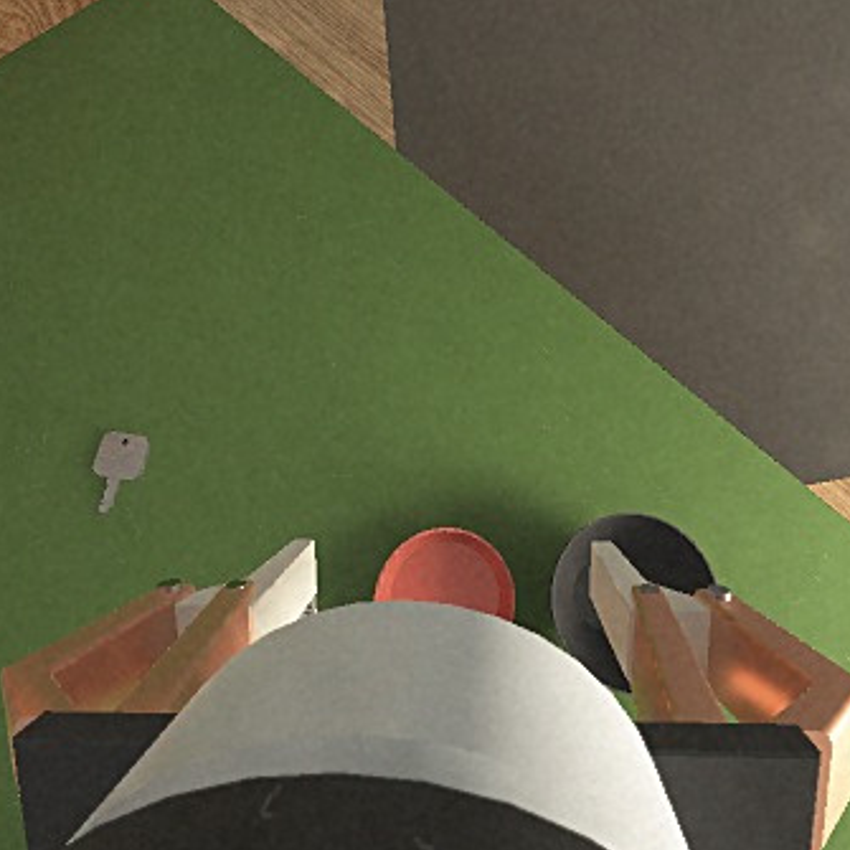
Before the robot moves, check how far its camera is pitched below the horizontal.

76 deg

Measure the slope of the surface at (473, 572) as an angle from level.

1 deg

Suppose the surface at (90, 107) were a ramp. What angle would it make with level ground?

0 deg

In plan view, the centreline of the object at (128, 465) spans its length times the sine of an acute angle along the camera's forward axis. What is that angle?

80 deg

